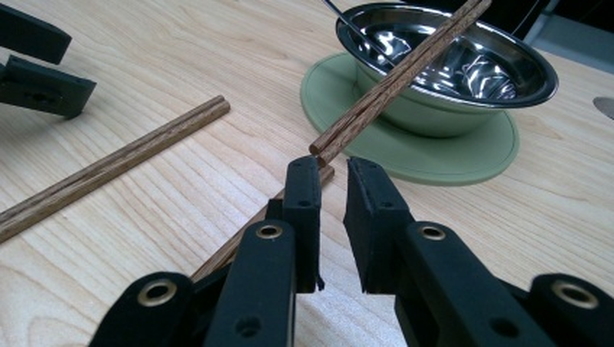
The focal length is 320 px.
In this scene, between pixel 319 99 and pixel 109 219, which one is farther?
pixel 319 99

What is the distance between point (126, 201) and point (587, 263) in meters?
0.232

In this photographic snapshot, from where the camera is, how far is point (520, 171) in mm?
202

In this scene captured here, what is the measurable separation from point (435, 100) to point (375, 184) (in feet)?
0.318

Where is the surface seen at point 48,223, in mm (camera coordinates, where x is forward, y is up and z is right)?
(139, -22, -115)

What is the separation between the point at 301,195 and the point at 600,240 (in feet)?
0.615

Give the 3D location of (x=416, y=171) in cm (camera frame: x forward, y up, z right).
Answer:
(18.5, 0.1, 6.5)

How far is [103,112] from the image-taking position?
19.4cm

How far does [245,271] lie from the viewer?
0.058 m

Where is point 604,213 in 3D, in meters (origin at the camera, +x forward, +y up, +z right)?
(0.185, -0.024, 0.176)

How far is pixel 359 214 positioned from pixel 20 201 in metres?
0.154

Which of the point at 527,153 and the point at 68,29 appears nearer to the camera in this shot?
the point at 527,153

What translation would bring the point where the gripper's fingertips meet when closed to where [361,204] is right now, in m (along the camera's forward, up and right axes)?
(-0.028, -0.002, 0.006)

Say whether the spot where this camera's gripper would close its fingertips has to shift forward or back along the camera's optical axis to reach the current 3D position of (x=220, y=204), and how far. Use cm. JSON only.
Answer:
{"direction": "forward", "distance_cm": 4.5}

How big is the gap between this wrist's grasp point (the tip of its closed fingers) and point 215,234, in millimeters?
65

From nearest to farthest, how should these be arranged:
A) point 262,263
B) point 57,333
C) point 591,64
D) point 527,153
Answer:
point 262,263
point 57,333
point 527,153
point 591,64

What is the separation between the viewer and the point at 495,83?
0.711ft

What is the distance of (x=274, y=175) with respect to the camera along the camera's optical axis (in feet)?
0.573

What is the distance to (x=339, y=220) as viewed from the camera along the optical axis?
0.159m

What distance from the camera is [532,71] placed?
0.199 meters

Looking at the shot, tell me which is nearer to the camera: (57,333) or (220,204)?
(57,333)

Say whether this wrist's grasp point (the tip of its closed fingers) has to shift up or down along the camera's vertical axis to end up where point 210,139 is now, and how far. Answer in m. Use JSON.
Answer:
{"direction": "up", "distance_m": 0.027}

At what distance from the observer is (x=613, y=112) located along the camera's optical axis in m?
0.273

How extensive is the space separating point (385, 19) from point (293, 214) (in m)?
0.216

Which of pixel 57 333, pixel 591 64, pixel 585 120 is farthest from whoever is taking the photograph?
pixel 591 64

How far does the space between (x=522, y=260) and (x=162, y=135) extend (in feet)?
0.659

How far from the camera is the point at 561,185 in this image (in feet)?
0.648
